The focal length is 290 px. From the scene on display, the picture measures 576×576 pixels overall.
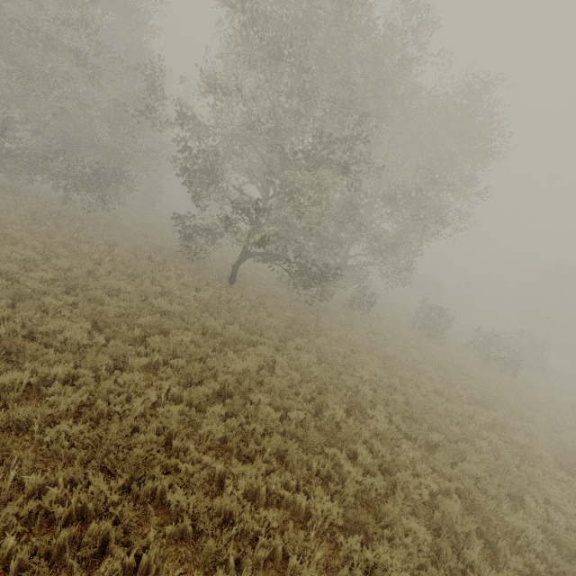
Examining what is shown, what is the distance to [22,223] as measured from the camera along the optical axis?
47.4 feet

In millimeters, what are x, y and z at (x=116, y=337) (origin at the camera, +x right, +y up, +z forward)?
(-4856, -1415, 8156)

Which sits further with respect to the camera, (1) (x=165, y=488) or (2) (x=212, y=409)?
(2) (x=212, y=409)

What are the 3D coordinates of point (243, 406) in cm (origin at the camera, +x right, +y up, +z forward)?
(-115, -307, 746)

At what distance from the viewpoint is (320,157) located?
11773 mm

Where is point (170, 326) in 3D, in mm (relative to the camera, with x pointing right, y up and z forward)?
(-3995, -1301, 9797)

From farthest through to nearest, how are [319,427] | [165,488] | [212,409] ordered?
[319,427], [212,409], [165,488]

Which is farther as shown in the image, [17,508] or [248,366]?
[248,366]

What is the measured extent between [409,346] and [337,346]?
813 cm

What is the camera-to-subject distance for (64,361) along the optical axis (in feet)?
21.2

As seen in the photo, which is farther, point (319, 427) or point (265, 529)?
point (319, 427)

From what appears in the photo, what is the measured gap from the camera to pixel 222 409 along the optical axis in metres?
6.79

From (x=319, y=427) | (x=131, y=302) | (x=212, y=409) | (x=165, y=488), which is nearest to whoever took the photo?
(x=165, y=488)

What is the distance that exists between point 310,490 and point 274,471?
32.3 inches

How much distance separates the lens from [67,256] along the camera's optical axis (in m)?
12.6

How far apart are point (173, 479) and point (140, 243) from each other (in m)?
17.7

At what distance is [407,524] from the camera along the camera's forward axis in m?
5.34

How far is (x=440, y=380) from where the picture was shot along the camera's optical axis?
14742 mm

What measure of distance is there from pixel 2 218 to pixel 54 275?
6.52m

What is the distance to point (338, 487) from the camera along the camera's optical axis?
5488 millimetres

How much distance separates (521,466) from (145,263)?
687 inches

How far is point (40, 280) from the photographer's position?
31.9 ft
